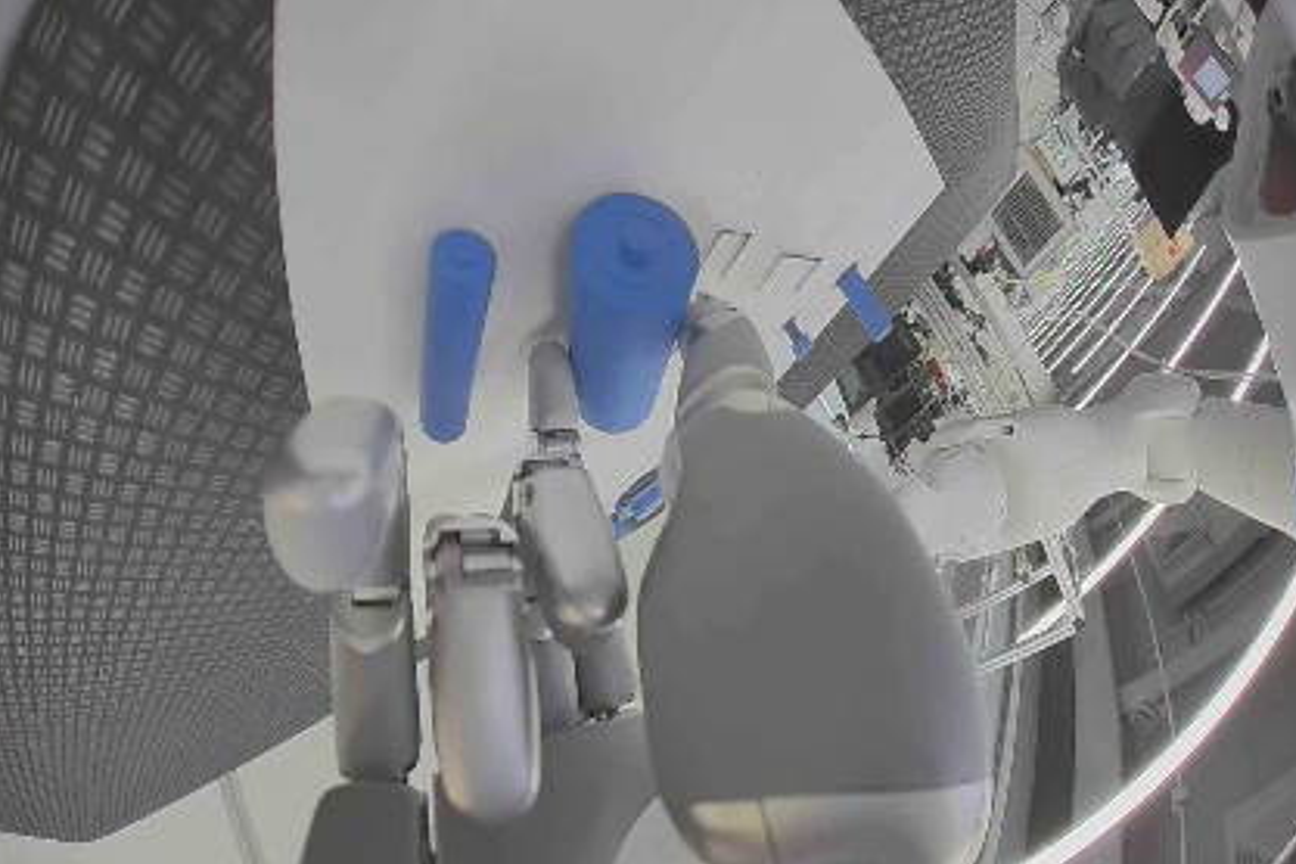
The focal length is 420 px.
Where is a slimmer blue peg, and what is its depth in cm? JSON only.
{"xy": [455, 330], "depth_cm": 8.4}
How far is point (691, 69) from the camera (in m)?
0.082
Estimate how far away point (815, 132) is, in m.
0.125
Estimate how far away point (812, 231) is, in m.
0.182
